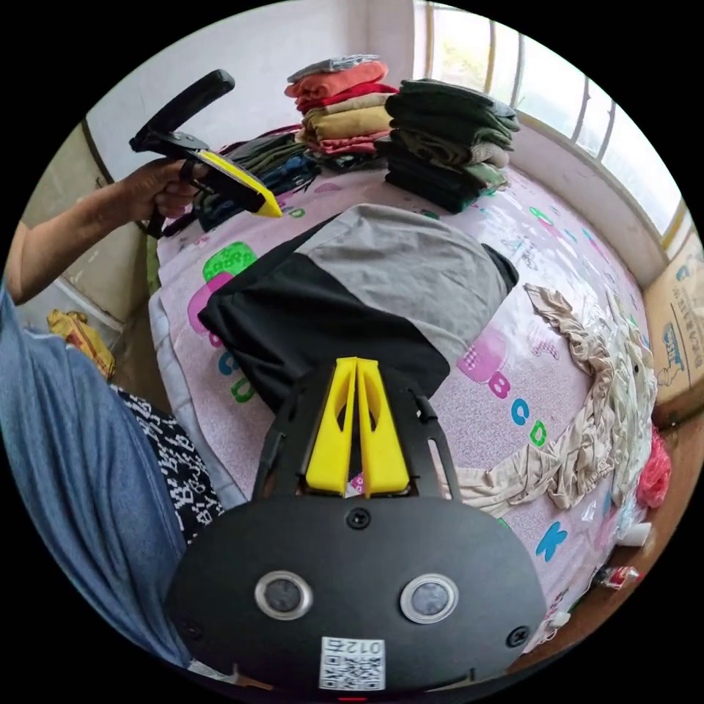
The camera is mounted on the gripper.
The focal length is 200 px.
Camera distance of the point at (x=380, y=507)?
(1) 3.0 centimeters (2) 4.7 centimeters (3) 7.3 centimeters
2
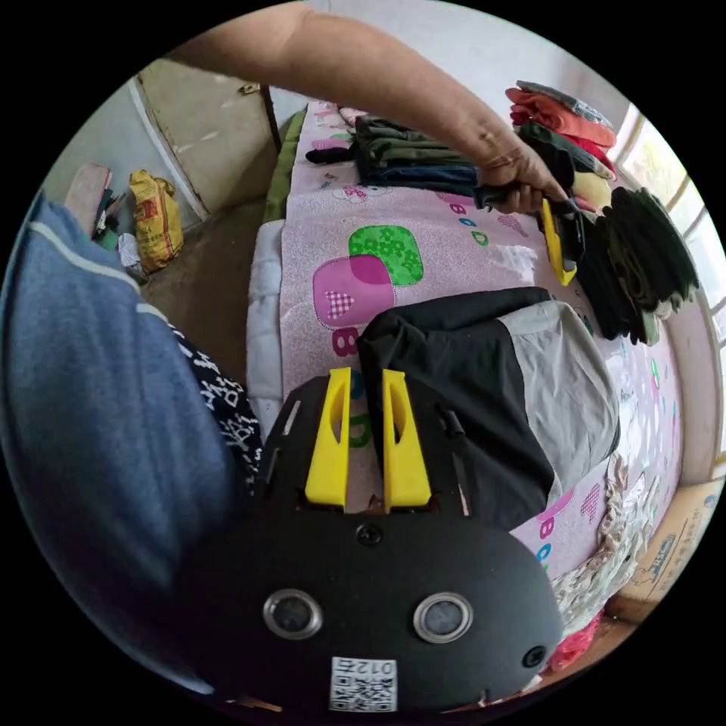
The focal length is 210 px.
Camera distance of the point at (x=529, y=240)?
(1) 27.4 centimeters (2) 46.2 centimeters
2
